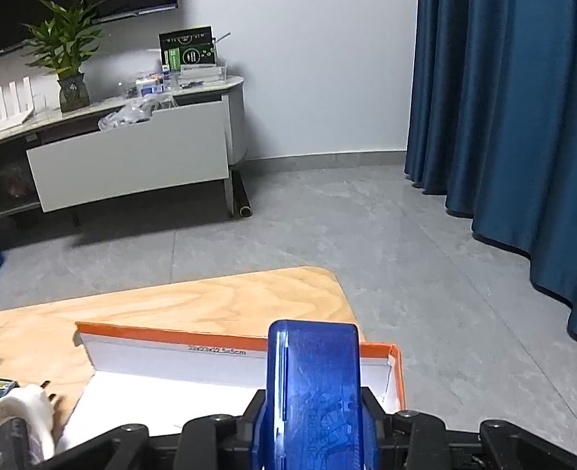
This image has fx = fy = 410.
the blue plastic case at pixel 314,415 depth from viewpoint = 10.9 centimeters
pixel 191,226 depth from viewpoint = 133.7 centimeters
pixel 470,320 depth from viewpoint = 90.0 centimeters
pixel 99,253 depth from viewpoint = 122.5 centimeters
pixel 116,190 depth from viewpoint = 114.3 centimeters
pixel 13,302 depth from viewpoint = 102.4 centimeters
